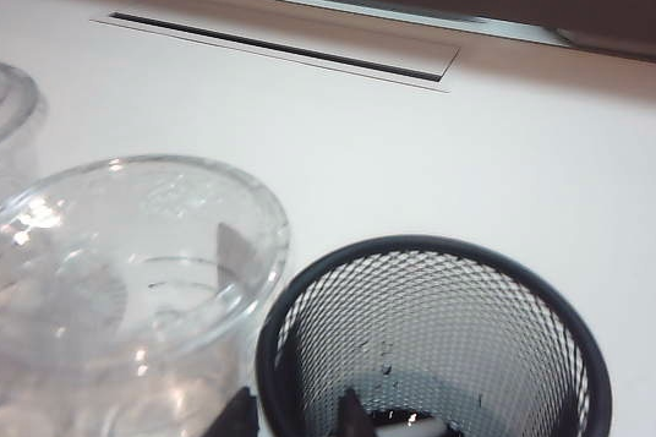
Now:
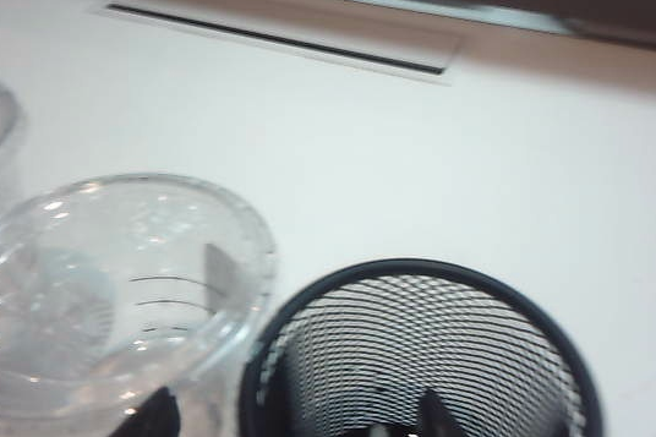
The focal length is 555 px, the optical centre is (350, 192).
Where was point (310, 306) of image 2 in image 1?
[324, 278]
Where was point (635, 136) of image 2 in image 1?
[628, 140]
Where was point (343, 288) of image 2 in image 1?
[355, 262]
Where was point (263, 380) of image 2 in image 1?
[280, 344]
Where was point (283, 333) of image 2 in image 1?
[299, 301]
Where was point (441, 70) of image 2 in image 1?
[439, 77]
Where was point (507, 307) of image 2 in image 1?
[509, 280]
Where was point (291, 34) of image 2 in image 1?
[292, 43]
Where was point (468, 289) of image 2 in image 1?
[473, 264]
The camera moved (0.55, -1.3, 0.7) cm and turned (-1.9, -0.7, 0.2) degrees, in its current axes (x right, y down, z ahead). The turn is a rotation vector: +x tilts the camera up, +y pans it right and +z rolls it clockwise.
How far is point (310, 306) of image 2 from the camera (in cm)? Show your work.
Same point in image 1: (324, 278)
Lens distortion: small
With the camera's turn undone = (324, 278) rotated by (1.9, 0.7, -0.2) degrees = (331, 259)
Parallax in y = 259 - 306 = -47 px
Pixels from centre = 259 - 192 = 67 px
Depth = (focal length * move down - pixels from centre * move ahead) / parallax = (555 * (-1.3) - 67 * 0.7) / (-47) = (-721.5 - 46.9) / (-47) = -768.4 / (-47) = 16.3 cm
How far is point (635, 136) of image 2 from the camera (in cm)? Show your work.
Same point in image 1: (628, 140)
Lens distortion: small
With the camera's turn undone = (628, 140) rotated by (1.9, 0.7, -0.2) degrees = (637, 120)
Parallax in y = 120 - 136 = -16 px
Pixels from centre = 120 - 192 = -72 px
Depth = (focal length * move down - pixels from centre * move ahead) / parallax = (555 * (-1.3) - (-72) * 0.7) / (-16) = (-721.5 - (-50.4)) / (-16) = -671.1 / (-16) = 41.9 cm
